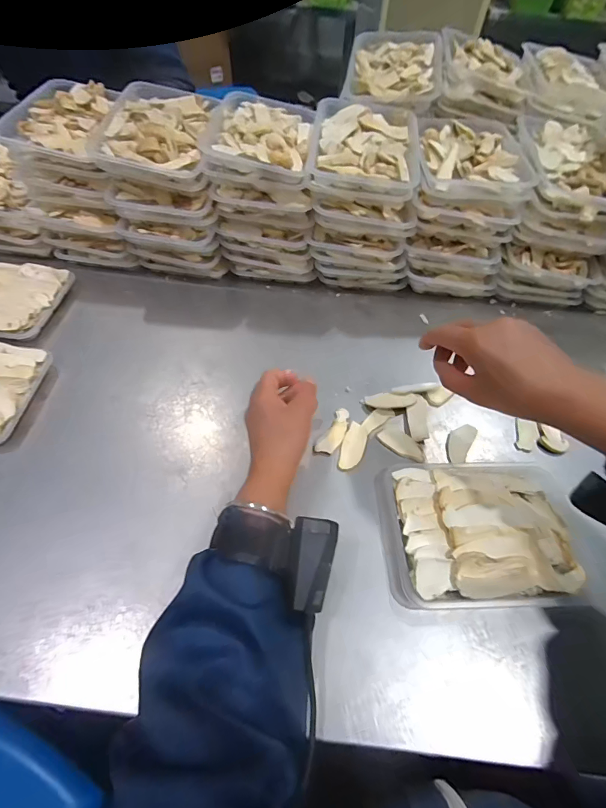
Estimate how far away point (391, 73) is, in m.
0.573
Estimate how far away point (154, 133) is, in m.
0.484
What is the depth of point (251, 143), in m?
0.489
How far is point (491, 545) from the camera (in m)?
0.350
